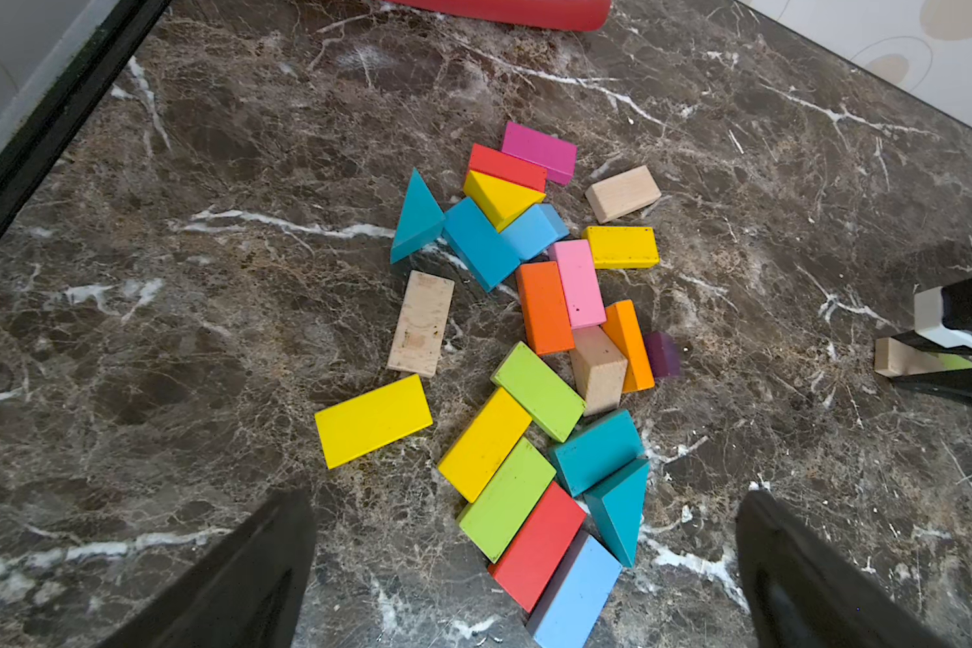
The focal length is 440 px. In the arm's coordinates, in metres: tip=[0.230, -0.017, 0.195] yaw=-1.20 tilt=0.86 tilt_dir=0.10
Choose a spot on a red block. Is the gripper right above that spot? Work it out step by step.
Red block: pixel (531, 559)
Where the gripper would land: (425, 466)
Gap right in the picture ≈ 0.063 m
Gap up in the picture ≈ -0.048 m
Picture right, in the arm's axes = (cos(yaw), sin(yaw)) = (cos(-1.20), sin(-1.20)) = (0.362, -0.932)
Picture up, in the arm's axes = (-sin(yaw), cos(yaw)) = (0.932, 0.362)
Move = gap right × picture right + gap up × picture up = 0.063 × (0.362, -0.932) + (-0.048) × (0.932, 0.362) = (-0.022, -0.076) m
Goal = tip + move = (0.230, -0.017) + (-0.022, -0.076) = (0.208, -0.093) m
Distance to move = √((-0.022)² + (-0.076)²) = 0.079 m
Lined up (within 0.02 m)? 0.079 ≥ 0.02, so no
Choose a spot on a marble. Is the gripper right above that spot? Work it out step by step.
Marble: pixel (179, 304)
Where the gripper would land: (425, 466)
Gap right in the picture ≈ -0.148 m
Gap up in the picture ≈ 0.084 m
Picture right, in the arm's axes = (cos(yaw), sin(yaw)) = (cos(-1.20), sin(-1.20)) = (0.362, -0.932)
Picture up, in the arm's axes = (-sin(yaw), cos(yaw)) = (0.932, 0.362)
Move = gap right × picture right + gap up × picture up = -0.148 × (0.362, -0.932) + 0.084 × (0.932, 0.362) = (0.025, 0.168) m
Goal = tip + move = (0.230, -0.017) + (0.025, 0.168) = (0.255, 0.151) m
Distance to move = √(0.025² + 0.168²) = 0.170 m
Lined up (within 0.02 m)? 0.170 ≥ 0.02, so no
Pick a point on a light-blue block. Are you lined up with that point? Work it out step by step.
Light-blue block: pixel (565, 613)
Where the gripper would land: (425, 466)
Gap right in the picture ≈ 0.084 m
Gap up in the picture ≈ -0.076 m
Picture right, in the arm's axes = (cos(yaw), sin(yaw)) = (cos(-1.20), sin(-1.20)) = (0.362, -0.932)
Picture up, in the arm's axes = (-sin(yaw), cos(yaw)) = (0.932, 0.362)
Move = gap right × picture right + gap up × picture up = 0.084 × (0.362, -0.932) + (-0.076) × (0.932, 0.362) = (-0.040, -0.106) m
Goal = tip + move = (0.230, -0.017) + (-0.040, -0.106) = (0.190, -0.123) m
Distance to move = √((-0.040)² + (-0.106)²) = 0.113 m
Lined up (within 0.02 m)? 0.113 ≥ 0.02, so no
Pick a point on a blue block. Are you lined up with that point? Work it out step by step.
Blue block: pixel (474, 239)
Where the gripper would land: (425, 466)
Gap right in the picture ≈ 0.022 m
Gap up in the picture ≈ 0.137 m
Picture right, in the arm's axes = (cos(yaw), sin(yaw)) = (cos(-1.20), sin(-1.20)) = (0.362, -0.932)
Picture up, in the arm's axes = (-sin(yaw), cos(yaw)) = (0.932, 0.362)
Move = gap right × picture right + gap up × picture up = 0.022 × (0.362, -0.932) + 0.137 × (0.932, 0.362) = (0.136, 0.029) m
Goal = tip + move = (0.230, -0.017) + (0.136, 0.029) = (0.366, 0.012) m
Distance to move = √(0.136² + 0.029²) = 0.139 m
Lined up (within 0.02 m)? 0.139 ≥ 0.02, so no
